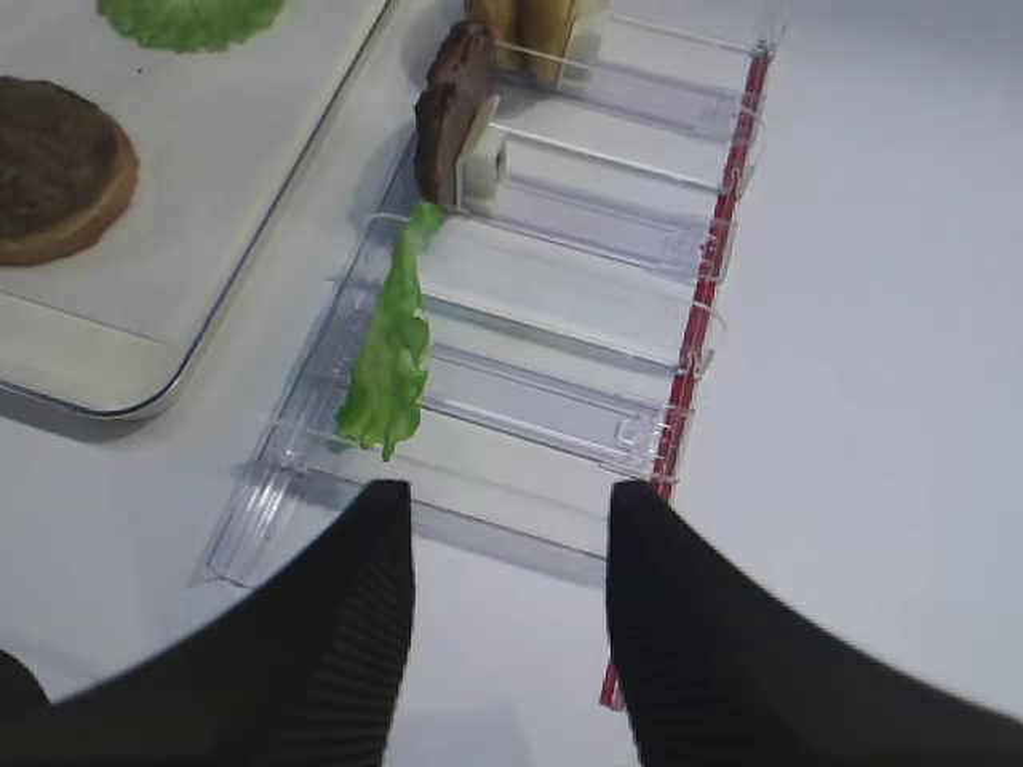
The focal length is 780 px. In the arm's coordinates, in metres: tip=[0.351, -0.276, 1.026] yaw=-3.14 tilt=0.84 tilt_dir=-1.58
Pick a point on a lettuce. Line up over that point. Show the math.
Lettuce: at (387, 360)
Spot straight below the gripper: (497, 660)
Error right in the image ≈ -0.045 m
Error up in the image ≈ 0.101 m
Image right, in the arm's axes = (cos(yaw), sin(yaw)) = (cos(-3.14), sin(-3.14)) = (-1.000, -0.002)
Image up, in the arm's axes = (-sin(yaw), cos(yaw)) = (0.002, -1.000)
Move = error right * image right + error up * image up = -0.045 * (-1.000, -0.002) + 0.101 * (0.002, -1.000) = (0.045, -0.101) m
Goal = tip + move = (0.351, -0.276) + (0.045, -0.101) = (0.396, -0.377) m
Distance to move = sqrt(0.045^2 + (-0.101)^2) = 0.111 m
Lined up before moving (within 0.02 m)? 0.111 >= 0.02, so no
